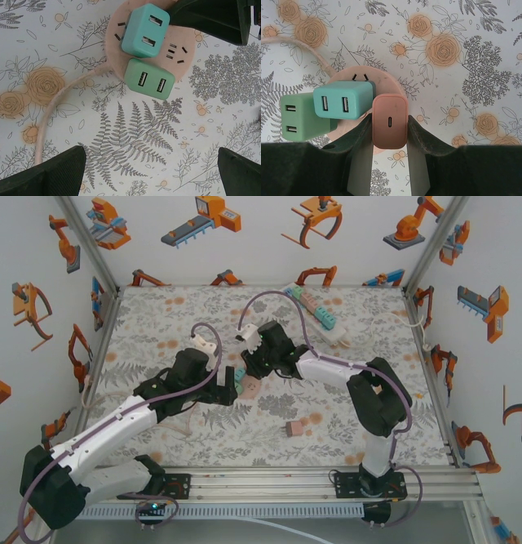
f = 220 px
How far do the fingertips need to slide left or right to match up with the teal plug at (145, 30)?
0.005 m left

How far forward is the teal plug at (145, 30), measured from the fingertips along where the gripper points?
0.094 m

